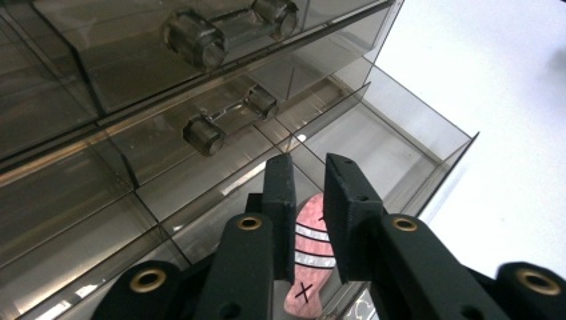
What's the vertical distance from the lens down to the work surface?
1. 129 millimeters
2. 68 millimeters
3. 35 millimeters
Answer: 1
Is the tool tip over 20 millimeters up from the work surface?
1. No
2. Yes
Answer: 2
